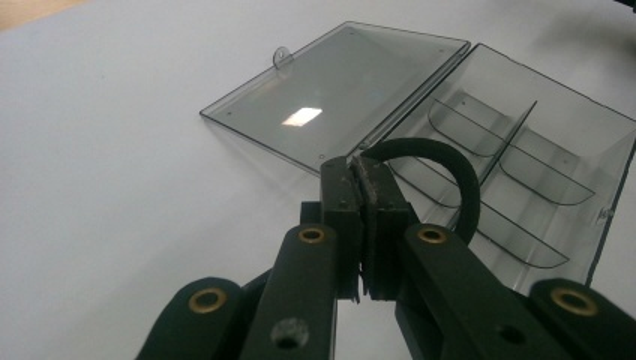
[request] Judging by depth only, is pixel 362,81 nearer to the viewer than pixel 564,228? Yes or no?
[reply] no
[request] Can you tell if pixel 221,86 is more than 50 cm away from the camera? Yes or no?
[reply] no
[request] What's the range from the camera to pixel 509,78?
[reply] 25.3 cm
[request] Pixel 179,123 is how far from the camera?
[reply] 23.7 cm
[request] What is the true 3D distance from pixel 362,81 to pixel 221,86?
[reply] 11.8 cm
[request] Range to pixel 542,120?
[reply] 25.6 cm
[request] Checking: how far is pixel 288,200 from my camera right now?
[reply] 21.0 cm
[request] Measure how far pixel 509,78 and pixel 288,200 are from each other.
[reply] 19.7 cm
